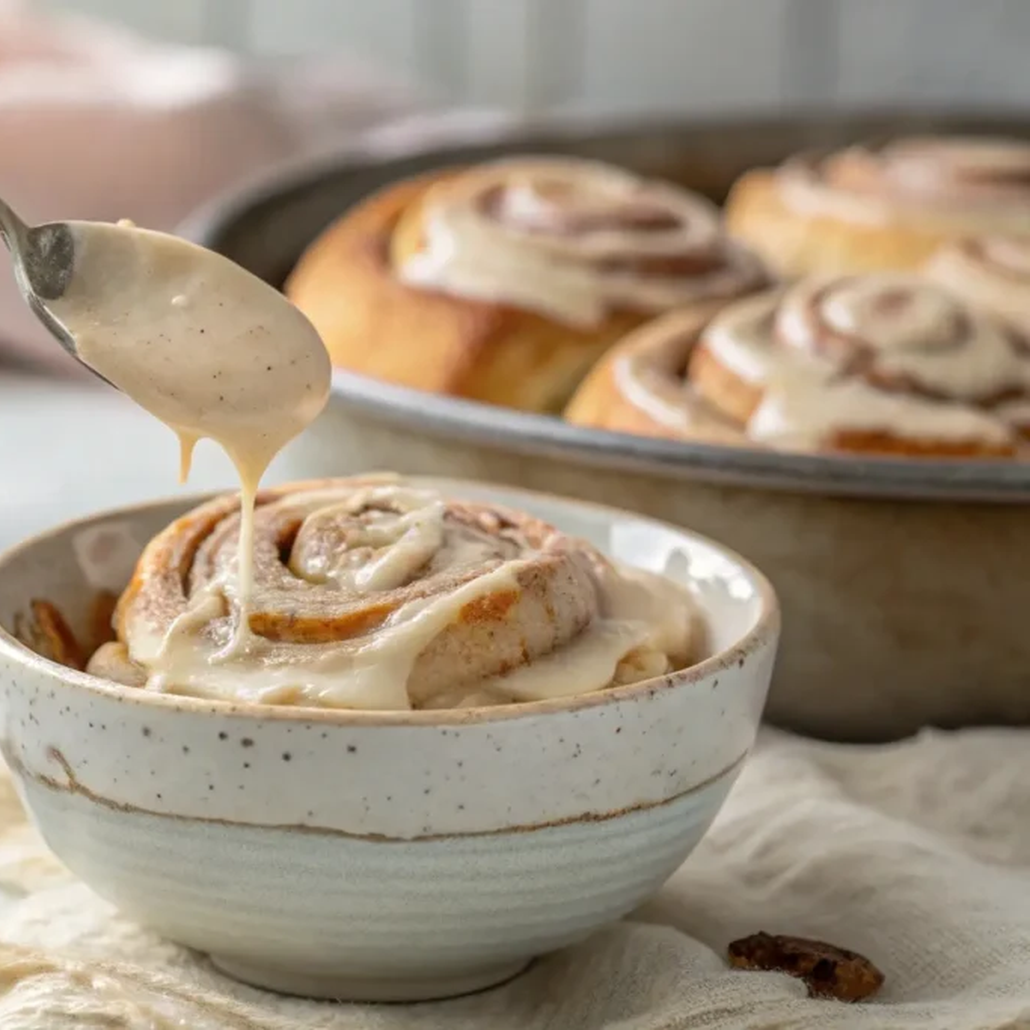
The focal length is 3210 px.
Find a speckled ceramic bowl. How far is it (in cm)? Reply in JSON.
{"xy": [373, 783], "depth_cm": 48.0}
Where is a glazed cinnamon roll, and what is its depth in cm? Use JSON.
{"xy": [389, 605], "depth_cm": 50.5}
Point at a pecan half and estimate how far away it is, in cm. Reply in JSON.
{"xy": [810, 965], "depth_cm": 51.7}
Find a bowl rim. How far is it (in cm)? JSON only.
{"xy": [365, 717], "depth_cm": 47.7}
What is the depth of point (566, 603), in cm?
51.4
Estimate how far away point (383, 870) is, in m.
0.486
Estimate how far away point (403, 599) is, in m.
0.506
